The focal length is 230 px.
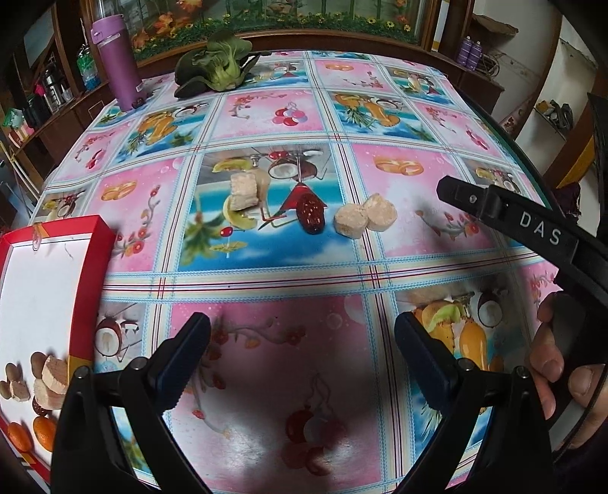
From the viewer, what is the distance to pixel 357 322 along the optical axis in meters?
0.13

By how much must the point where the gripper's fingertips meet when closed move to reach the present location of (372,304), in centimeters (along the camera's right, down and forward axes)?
(4.4, -0.2, 0.6)

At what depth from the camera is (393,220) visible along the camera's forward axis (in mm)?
155

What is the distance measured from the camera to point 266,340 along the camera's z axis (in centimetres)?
12.5

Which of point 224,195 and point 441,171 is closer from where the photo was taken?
point 224,195

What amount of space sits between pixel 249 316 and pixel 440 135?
1.011ft

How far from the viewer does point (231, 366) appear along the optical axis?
0.381 ft

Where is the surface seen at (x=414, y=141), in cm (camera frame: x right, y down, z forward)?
(12.9, -12.6, 22.5)

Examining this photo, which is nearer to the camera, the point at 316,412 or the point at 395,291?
the point at 316,412

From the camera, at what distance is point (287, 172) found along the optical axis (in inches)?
7.43

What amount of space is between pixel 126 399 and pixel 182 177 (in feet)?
0.62

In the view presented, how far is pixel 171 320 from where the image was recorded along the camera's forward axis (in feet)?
0.42

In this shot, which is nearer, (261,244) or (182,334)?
(182,334)

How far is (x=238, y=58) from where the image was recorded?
25.2 centimetres

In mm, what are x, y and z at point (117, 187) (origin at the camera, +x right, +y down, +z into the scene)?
(-197, -67, 185)

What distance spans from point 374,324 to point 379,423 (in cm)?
6.1

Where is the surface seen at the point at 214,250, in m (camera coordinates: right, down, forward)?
(-0.060, 0.000, 0.153)

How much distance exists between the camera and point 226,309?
13.3 centimetres

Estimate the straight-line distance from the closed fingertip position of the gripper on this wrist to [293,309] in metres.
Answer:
0.006

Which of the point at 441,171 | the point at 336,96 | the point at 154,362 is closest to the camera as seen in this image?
the point at 154,362

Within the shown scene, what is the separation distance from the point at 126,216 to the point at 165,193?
0.04 m

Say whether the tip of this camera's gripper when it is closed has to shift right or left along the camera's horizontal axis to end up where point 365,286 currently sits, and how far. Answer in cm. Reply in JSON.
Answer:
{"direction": "right", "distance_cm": 4.1}

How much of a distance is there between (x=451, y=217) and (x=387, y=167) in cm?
7.5

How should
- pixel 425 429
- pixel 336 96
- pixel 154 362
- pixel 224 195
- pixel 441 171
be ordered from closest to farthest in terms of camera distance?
1. pixel 154 362
2. pixel 425 429
3. pixel 224 195
4. pixel 441 171
5. pixel 336 96

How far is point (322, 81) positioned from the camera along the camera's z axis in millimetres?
303

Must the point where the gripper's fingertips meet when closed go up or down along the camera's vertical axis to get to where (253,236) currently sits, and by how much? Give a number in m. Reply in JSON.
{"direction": "up", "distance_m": 0.044}

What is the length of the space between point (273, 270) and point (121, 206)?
0.548 ft
